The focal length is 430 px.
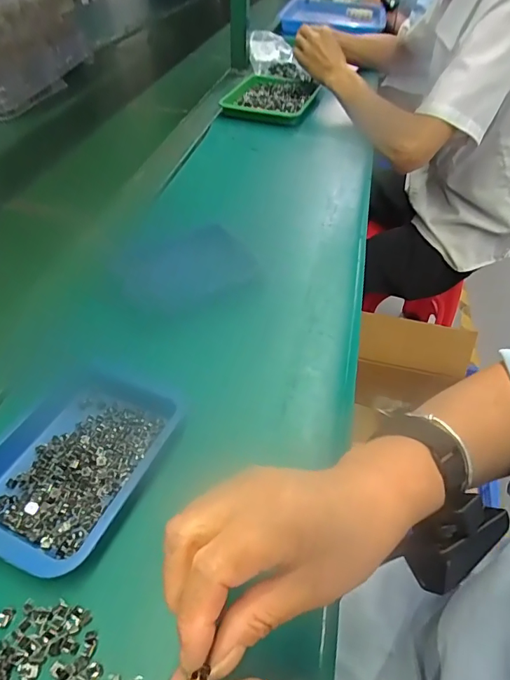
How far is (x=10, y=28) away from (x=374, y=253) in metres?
0.892

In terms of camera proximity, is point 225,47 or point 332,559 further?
point 225,47

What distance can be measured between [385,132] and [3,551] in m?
0.876

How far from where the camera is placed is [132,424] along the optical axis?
0.362 m

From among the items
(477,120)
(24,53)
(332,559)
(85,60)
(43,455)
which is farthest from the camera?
(85,60)

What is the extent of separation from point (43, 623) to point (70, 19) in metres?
1.199

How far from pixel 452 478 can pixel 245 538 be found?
14.6cm

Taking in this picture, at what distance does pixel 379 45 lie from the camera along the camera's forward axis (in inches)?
42.82

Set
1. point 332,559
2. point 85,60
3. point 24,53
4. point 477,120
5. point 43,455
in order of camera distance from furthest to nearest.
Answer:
point 85,60 > point 24,53 > point 477,120 > point 43,455 > point 332,559

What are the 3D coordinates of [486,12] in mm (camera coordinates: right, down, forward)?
(365, -516, 681)

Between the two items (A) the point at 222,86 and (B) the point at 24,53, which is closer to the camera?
(B) the point at 24,53

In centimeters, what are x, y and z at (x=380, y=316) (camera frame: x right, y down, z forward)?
(31.6, -5.7, 108.8)

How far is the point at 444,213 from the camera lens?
3.201ft

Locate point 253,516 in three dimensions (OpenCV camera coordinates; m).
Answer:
(0.000, 0.076, 0.186)

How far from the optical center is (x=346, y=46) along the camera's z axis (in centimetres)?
108.5

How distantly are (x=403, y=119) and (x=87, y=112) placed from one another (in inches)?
28.52

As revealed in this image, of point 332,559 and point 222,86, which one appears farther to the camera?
point 222,86

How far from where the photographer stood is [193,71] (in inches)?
45.95

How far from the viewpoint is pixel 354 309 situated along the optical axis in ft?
1.533

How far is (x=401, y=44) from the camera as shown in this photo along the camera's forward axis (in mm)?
1013

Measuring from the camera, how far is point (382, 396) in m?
1.202

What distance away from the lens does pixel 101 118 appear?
3.482ft

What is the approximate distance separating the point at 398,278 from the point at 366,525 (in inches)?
36.40
